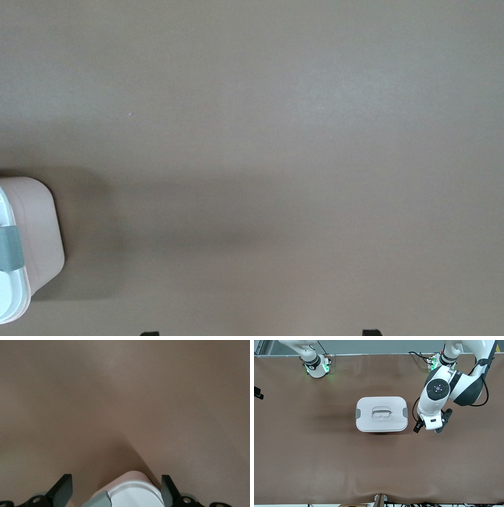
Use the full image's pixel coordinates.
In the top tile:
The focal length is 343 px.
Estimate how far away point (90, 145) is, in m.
0.60
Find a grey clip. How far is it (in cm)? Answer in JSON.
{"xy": [8, 247], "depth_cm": 48.2}
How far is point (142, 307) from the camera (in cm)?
67.6
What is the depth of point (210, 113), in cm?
58.3
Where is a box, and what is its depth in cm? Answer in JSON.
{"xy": [34, 237], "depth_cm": 54.2}
